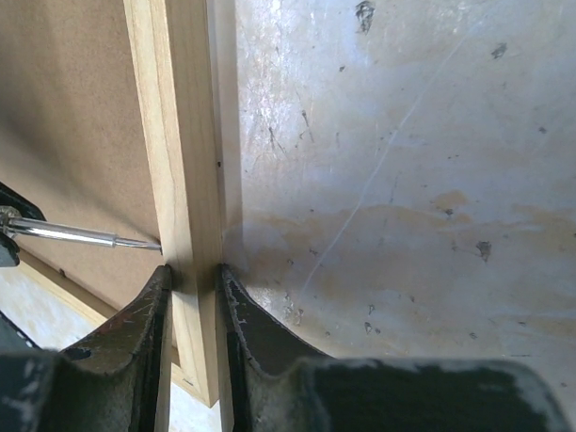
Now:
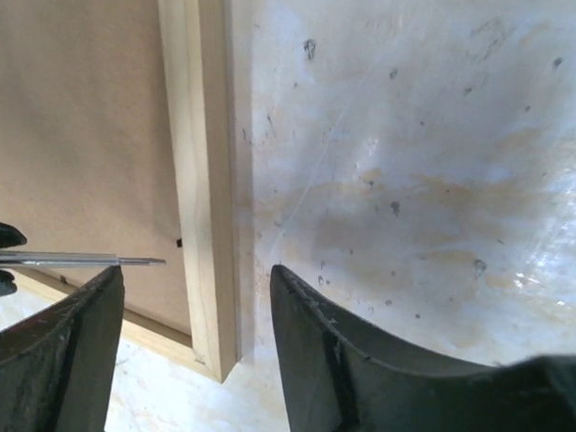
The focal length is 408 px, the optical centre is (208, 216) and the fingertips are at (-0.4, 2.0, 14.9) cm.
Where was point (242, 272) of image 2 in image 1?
[269, 302]
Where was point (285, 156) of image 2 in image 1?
[326, 166]
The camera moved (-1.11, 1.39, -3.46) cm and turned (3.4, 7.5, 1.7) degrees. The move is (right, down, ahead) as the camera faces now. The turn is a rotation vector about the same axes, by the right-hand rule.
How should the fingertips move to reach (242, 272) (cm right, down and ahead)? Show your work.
In image 1: (269, 302)
Lens distortion: small
With the camera's turn undone = (269, 302) rotated by (-3.4, -7.5, -1.7) degrees = (218, 325)
Shift in y = 325 - 272 = 53 px
Pixels from centre = 325 - 216 = 109 px
Depth = (focal length * move down - pixels from centre * move ahead) / shift = (408 * 1.39 - 109 * (-3.46)) / 53 = (567.12 - (-377.14)) / 53 = 944.26 / 53 = 17.8 cm
Right of the camera = (x - centre x) * depth / focal length = (242 - 208) * 17.8 / 408 = 1.5 cm
Down from the camera = (y - centre y) * depth / focal length = (272 - 216) * 17.8 / 408 = 2.4 cm
Offset = (right, down, depth) - fingertips = (1.5, 2.4, 17.8) - (-0.4, 2.0, 14.9) = (1.9, 0.4, 2.9) cm
Between the fingers? no
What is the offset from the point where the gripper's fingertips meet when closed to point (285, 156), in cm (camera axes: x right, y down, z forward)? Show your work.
In image 1: (326, 166)
Lens distortion: small
With the camera's turn undone = (326, 166) rotated by (-3.4, -7.5, -1.7) degrees = (268, 189)
Shift in y = 189 - 156 = 33 px
Pixels from centre = 189 - 216 = -27 px
Depth = (focal length * move down - pixels from centre * move ahead) / shift = (408 * 1.39 - (-27) * (-3.46)) / 33 = (567.12 - 93.42) / 33 = 473.7 / 33 = 14.4 cm
Right of the camera = (x - centre x) * depth / focal length = (285 - 208) * 14.4 / 408 = 2.7 cm
Down from the camera = (y - centre y) * depth / focal length = (156 - 216) * 14.4 / 408 = -2.1 cm
Offset = (right, down, depth) - fingertips = (2.7, -2.1, 14.4) - (-0.4, 2.0, 14.9) = (3.1, -4.1, -0.5) cm
Between the fingers? no
